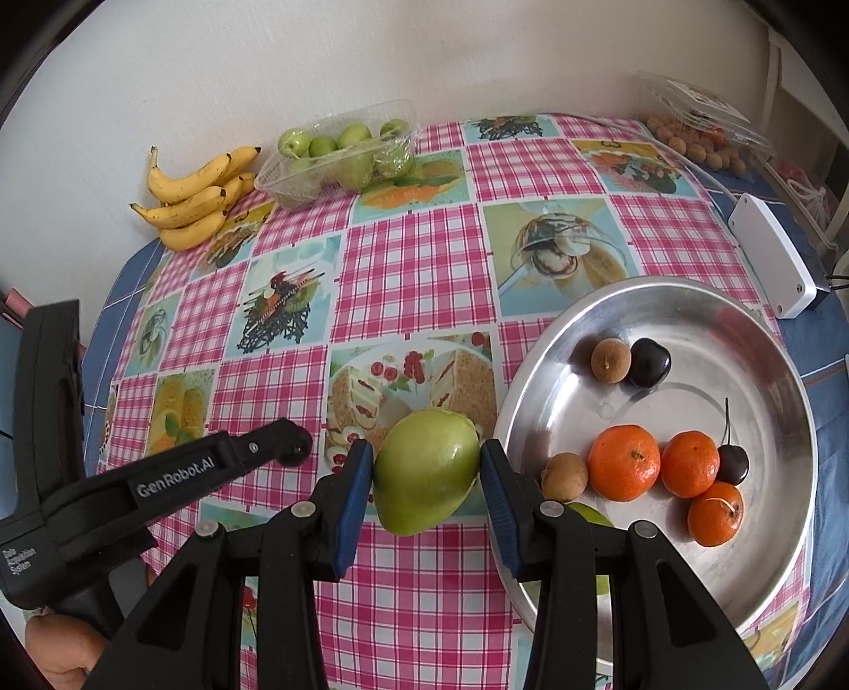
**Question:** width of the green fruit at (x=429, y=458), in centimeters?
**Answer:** Something like 3.6 cm.

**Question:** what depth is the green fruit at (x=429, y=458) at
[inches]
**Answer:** Maybe 4.3 in.

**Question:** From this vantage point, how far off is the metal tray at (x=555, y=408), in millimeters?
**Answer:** Its depth is about 176 mm.

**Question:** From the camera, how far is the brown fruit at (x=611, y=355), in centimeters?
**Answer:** I'd say 16.1 cm.

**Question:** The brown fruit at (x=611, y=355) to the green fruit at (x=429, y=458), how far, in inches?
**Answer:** Roughly 4.8 in.

